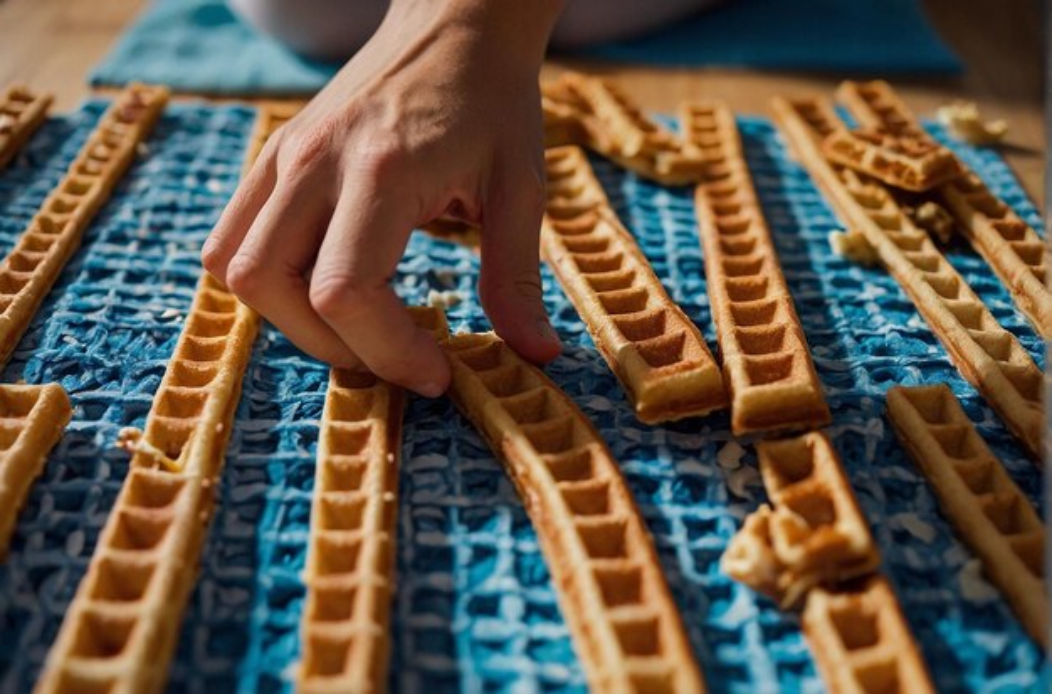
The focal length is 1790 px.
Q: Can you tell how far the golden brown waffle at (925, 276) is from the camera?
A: Around 77.4cm.
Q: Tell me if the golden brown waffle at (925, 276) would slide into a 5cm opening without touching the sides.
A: yes
